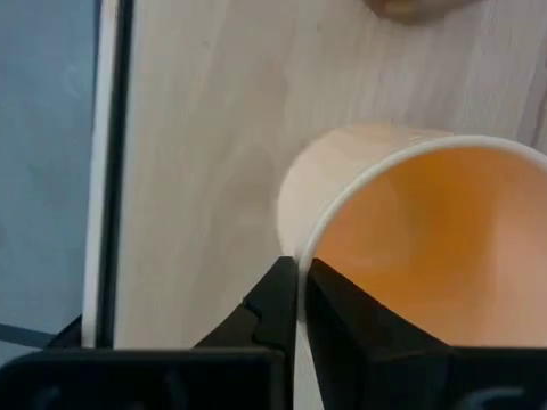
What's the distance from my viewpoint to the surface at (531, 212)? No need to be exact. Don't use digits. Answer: thirteen centimetres
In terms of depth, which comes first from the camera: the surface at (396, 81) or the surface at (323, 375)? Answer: the surface at (323, 375)
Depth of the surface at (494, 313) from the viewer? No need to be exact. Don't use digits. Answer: fourteen centimetres
